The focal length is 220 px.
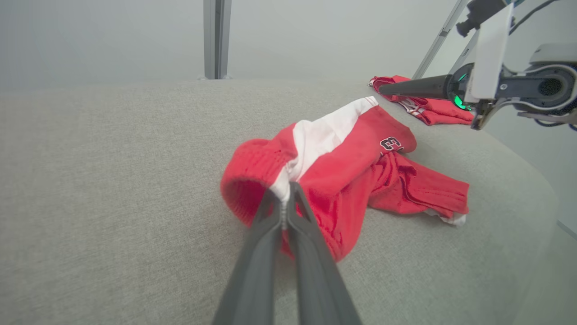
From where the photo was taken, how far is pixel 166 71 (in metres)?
0.593

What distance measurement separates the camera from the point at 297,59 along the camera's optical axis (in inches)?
30.22

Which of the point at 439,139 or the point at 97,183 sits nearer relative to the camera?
the point at 97,183

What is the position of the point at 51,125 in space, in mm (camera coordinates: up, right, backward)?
(47, -236, -206)

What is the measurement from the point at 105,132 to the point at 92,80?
46.6 cm

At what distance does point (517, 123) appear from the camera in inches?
33.61

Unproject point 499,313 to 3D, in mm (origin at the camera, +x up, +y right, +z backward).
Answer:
(-126, 190, -186)

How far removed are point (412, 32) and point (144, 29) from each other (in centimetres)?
100.0

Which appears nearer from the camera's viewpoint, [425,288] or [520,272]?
[425,288]

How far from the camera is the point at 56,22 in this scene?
420 mm

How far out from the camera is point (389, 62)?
0.987m

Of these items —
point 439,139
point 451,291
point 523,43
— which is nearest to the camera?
point 451,291

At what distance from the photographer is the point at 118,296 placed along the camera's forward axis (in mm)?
124

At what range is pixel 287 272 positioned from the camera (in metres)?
0.159

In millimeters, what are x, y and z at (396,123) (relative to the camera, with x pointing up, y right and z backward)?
(68, 146, -298)

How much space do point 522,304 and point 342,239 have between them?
8.47 inches

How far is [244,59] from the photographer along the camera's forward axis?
684mm

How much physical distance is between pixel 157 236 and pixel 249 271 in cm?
12.4

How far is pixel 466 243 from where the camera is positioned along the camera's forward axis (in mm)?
238

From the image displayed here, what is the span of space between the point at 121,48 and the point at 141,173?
0.518 m

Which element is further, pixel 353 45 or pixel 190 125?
pixel 353 45

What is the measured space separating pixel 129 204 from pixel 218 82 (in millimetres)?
268

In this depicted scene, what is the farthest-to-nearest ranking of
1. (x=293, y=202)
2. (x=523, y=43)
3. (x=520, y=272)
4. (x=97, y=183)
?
(x=523, y=43) → (x=520, y=272) → (x=97, y=183) → (x=293, y=202)
